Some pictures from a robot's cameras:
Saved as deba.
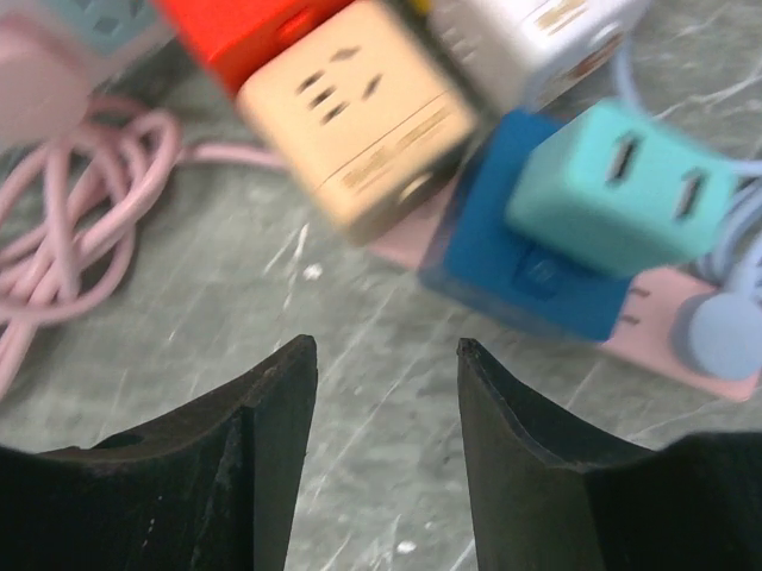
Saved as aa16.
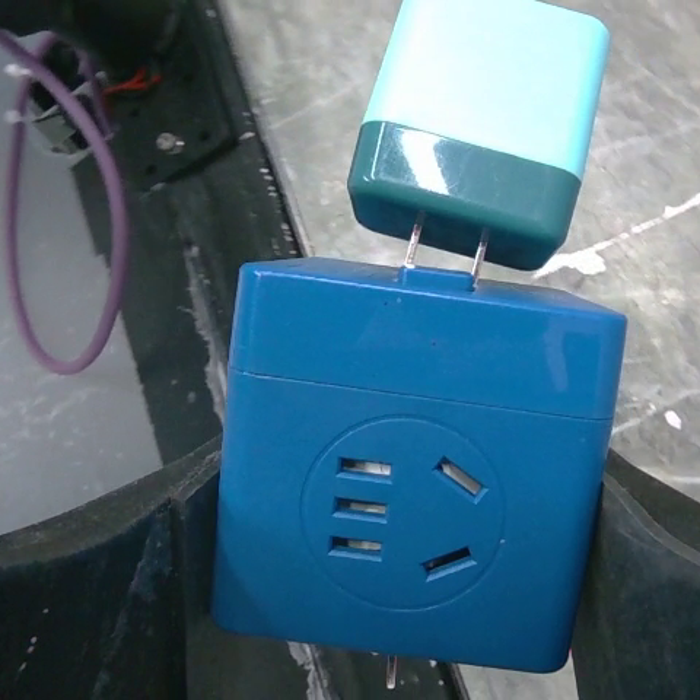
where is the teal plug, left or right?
right
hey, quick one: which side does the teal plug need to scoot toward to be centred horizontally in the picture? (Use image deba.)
left
